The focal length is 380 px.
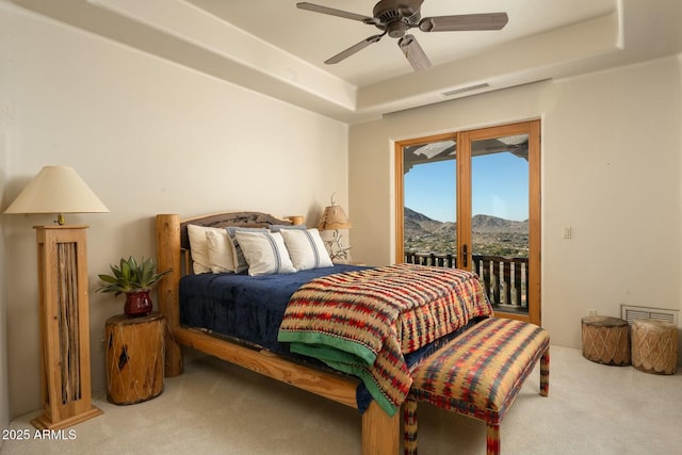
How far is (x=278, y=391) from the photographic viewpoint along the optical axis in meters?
2.61

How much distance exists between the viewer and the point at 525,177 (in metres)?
3.89

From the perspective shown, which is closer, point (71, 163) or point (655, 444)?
point (655, 444)

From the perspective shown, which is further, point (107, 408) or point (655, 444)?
point (107, 408)

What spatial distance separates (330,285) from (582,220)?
2.64 metres

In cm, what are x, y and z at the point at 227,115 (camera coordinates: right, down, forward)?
(-109, -108, 362)

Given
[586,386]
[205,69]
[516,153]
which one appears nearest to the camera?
[586,386]

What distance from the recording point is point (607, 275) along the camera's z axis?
333 cm

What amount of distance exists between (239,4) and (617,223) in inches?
141

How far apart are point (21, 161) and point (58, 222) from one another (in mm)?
458

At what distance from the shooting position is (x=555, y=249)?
11.8ft

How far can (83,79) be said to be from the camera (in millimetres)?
2662

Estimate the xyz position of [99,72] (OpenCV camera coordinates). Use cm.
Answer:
(-176, -112, 274)

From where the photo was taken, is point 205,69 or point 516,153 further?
point 516,153

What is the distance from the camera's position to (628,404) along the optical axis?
236 cm

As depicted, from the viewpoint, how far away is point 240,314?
2.47 metres

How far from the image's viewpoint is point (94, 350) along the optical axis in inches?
106

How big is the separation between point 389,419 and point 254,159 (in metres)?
2.89

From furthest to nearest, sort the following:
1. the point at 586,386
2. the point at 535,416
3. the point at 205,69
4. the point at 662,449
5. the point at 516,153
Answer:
the point at 516,153 > the point at 205,69 > the point at 586,386 > the point at 535,416 > the point at 662,449

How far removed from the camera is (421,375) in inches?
70.1

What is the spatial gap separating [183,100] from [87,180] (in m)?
1.06

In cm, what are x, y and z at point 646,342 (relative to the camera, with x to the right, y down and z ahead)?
(231, 87, 285)

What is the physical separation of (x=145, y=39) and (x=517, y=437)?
355 cm
